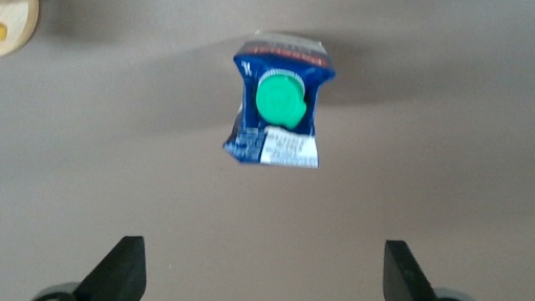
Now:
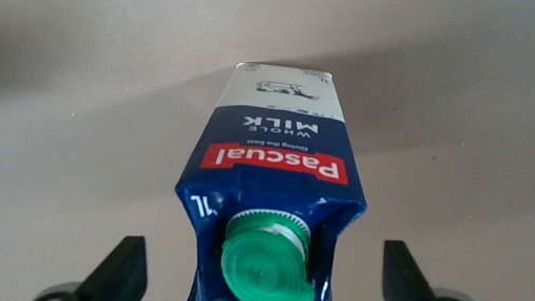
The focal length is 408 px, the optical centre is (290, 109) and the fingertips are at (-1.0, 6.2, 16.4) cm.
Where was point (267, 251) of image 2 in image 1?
[281, 87]
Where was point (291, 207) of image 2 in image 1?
[295, 71]
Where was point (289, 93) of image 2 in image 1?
[292, 41]
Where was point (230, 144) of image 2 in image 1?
[261, 46]
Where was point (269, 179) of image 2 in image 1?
[283, 59]
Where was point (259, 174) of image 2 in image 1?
[278, 57]
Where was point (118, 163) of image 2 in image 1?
[160, 102]
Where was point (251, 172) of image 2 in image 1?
[273, 56]
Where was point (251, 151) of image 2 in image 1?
[273, 50]
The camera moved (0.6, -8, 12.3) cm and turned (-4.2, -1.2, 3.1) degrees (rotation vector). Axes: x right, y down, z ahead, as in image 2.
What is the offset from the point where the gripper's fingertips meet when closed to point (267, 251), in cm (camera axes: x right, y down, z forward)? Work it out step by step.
Same point in image 1: (281, 87)
Lens distortion: small
With the camera's turn undone = (281, 87) rotated by (4.2, 1.2, -3.1) degrees = (288, 57)
Parallax in y = 57 - 251 = -194 px
Pixels from centre = 57 - 109 = -52 px
Depth = (focal length * move down - pixels from centre * move ahead) / parallax = (408 * (-8) - (-52) * 12.3) / (-194) = (-3264 - (-639.6)) / (-194) = -2624.4 / (-194) = 13.5 cm
Right of the camera = (x - centre x) * depth / focal length = (267 - 290) * 13.5 / 408 = -0.8 cm
Down from the camera = (y - centre y) * depth / focal length = (251 - 109) * 13.5 / 408 = 4.7 cm
From the fingertips = (right, down, depth) - fingertips = (-0.8, 4.7, 13.5) - (-1.0, 6.2, 16.4) = (0.2, -1.5, -2.9) cm
Would closing now pinch that exact spot? maybe
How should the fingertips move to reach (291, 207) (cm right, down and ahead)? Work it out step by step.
Same point in image 1: (295, 71)
Lens distortion: small
With the camera's turn undone = (295, 71) rotated by (4.2, 1.2, -3.1) degrees = (301, 40)
Parallax in y = 40 - 207 = -167 px
Pixels from centre = 40 - 109 = -69 px
Depth = (focal length * move down - pixels from centre * move ahead) / parallax = (408 * (-8) - (-69) * 12.3) / (-167) = (-3264 - (-848.7)) / (-167) = -2415.3 / (-167) = 14.5 cm
Right of the camera = (x - centre x) * depth / focal length = (291 - 290) * 14.5 / 408 = 0.0 cm
Down from the camera = (y - centre y) * depth / focal length = (207 - 109) * 14.5 / 408 = 3.5 cm
From the fingertips = (right, down, depth) - fingertips = (0.0, 3.5, 14.5) - (-1.0, 6.2, 16.4) = (1.0, -2.7, -1.9) cm
Would closing now pinch that exact spot? no
